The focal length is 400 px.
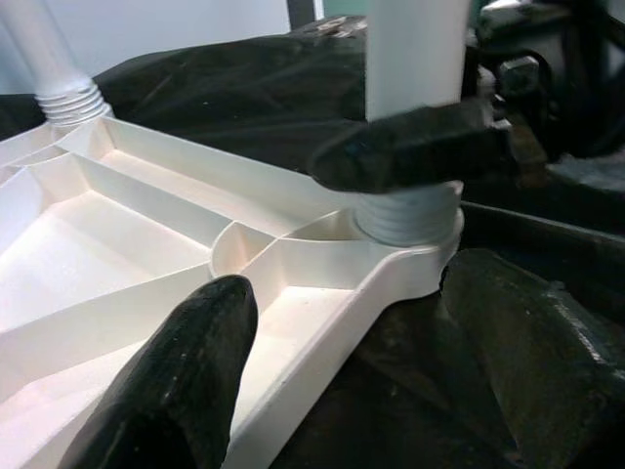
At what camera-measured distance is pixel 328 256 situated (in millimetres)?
199

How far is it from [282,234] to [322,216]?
1.23 inches

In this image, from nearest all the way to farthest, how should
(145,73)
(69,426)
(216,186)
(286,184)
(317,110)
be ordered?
(69,426)
(286,184)
(216,186)
(317,110)
(145,73)

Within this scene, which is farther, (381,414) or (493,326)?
(381,414)

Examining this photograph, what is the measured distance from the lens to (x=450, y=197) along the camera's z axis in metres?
0.180

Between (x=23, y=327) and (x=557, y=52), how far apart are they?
0.243 m

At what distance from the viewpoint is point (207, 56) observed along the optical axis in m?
0.464

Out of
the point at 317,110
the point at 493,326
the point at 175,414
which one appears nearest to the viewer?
the point at 175,414

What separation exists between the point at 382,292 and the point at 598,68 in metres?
0.118

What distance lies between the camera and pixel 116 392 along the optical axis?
2.39 inches

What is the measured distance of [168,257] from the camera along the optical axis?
8.93 inches

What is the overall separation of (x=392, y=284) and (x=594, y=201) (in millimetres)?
141

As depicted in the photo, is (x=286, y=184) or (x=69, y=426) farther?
(x=286, y=184)

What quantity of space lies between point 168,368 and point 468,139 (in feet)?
0.403

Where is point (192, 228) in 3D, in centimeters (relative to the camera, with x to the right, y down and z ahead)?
(-7.3, -0.5, 23.4)

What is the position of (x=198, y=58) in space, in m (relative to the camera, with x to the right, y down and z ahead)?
(-0.138, -0.205, 0.460)

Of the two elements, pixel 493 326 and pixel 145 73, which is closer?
pixel 493 326

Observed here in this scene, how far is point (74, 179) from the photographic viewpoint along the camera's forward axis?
28.8 cm

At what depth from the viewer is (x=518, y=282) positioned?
7.6 centimetres

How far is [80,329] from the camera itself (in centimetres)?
18.5

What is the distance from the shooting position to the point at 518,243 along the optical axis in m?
0.221

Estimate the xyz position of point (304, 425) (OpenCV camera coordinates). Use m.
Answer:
(-0.006, 0.074, 0.157)

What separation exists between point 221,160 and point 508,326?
0.226 metres
